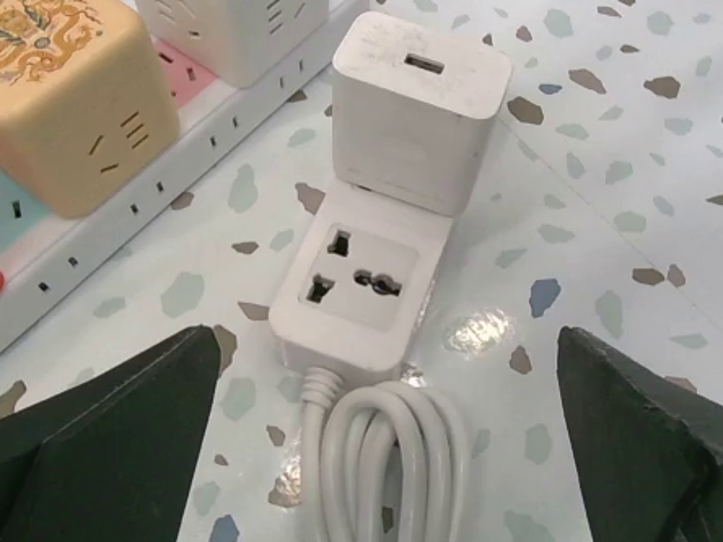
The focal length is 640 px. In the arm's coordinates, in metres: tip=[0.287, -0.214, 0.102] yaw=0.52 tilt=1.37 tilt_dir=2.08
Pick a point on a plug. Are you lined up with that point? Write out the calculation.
Plug: at (419, 109)
Spot straight below the gripper: (379, 411)
Gap right in the picture ≈ 0.008 m
Gap up in the picture ≈ 0.077 m
Picture right, in the arm's axes = (cos(yaw), sin(yaw)) = (cos(0.52), sin(0.52)) = (0.868, 0.497)
Picture up, in the arm's axes = (-sin(yaw), cos(yaw)) = (-0.497, 0.868)
Move = gap right × picture right + gap up × picture up = 0.008 × (0.868, 0.497) + 0.077 × (-0.497, 0.868) = (-0.031, 0.071) m
Goal = tip + move = (0.287, -0.214) + (-0.031, 0.071) = (0.256, -0.143) m
Distance to move = √((-0.031)² + 0.071²) = 0.077 m
Lined up (within 0.02 m)? 0.077 ≥ 0.02, so no
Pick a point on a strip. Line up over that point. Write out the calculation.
Strip: at (363, 277)
Spot straight below the gripper: (379, 411)
Gap right in the picture ≈ -0.008 m
Gap up in the picture ≈ 0.049 m
Picture right, in the arm's axes = (cos(yaw), sin(yaw)) = (cos(0.52), sin(0.52)) = (0.868, 0.497)
Picture up, in the arm's axes = (-sin(yaw), cos(yaw)) = (-0.497, 0.868)
Move = gap right × picture right + gap up × picture up = -0.008 × (0.868, 0.497) + 0.049 × (-0.497, 0.868) = (-0.031, 0.039) m
Goal = tip + move = (0.287, -0.214) + (-0.031, 0.039) = (0.256, -0.175) m
Distance to move = √((-0.031)² + 0.039²) = 0.050 m
Lined up to begin with (within 0.02 m)? 0.050 ≥ 0.02, so no
